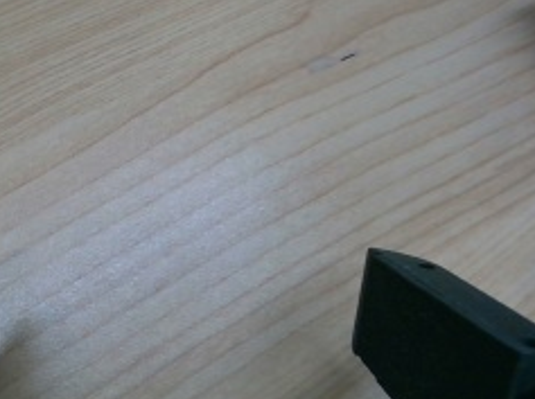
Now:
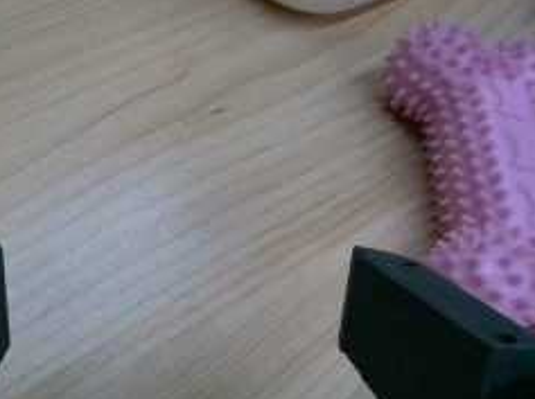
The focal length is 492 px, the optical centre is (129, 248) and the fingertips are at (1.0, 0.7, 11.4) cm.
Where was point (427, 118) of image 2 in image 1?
out of view
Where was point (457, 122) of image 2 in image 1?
out of view
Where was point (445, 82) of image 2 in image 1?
out of view
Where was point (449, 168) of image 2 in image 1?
out of view
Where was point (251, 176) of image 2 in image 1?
[395, 131]
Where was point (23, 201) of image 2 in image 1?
[128, 160]
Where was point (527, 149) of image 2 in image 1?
out of view
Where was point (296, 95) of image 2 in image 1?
[444, 36]
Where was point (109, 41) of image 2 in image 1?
out of view
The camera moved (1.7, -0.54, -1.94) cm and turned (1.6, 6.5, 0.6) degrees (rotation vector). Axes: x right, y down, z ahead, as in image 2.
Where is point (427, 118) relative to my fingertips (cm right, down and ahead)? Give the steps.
Same point in image 1: out of view, so can't triangulate
Depth by eye ≈ 16.5 cm
Right of the camera = (x − centre x) × depth ÷ focal length = (427 − 129) × 16.5 ÷ 492 = 10.0 cm
Down from the camera = (y − centre y) × depth ÷ focal length = (118 − 248) × 16.5 ÷ 492 = -4.4 cm
From the fingertips = (right, down, depth) − fingertips = (10.0, -4.4, 16.5) − (1.0, 0.7, 11.4) = (9.0, -5.1, 5.1) cm
Between the fingers? no
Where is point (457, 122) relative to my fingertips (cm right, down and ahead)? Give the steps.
Same point in image 1: out of view, so can't triangulate
Depth by eye ≈ 15.1 cm
Right of the camera = (x − centre x) × depth ÷ focal length = (457 − 129) × 15.1 ÷ 492 = 10.1 cm
Down from the camera = (y − centre y) × depth ÷ focal length = (122 − 248) × 15.1 ÷ 492 = -3.9 cm
From the fingertips = (right, down, depth) − fingertips = (10.1, -3.9, 15.1) − (1.0, 0.7, 11.4) = (9.1, -4.6, 3.7) cm
Between the fingers? no
